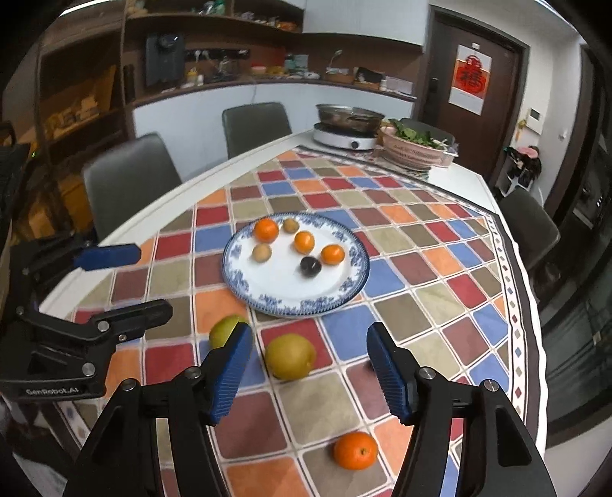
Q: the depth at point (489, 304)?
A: around 31.7 cm
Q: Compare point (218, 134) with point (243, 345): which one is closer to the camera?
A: point (243, 345)
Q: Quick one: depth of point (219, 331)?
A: around 21.5 cm
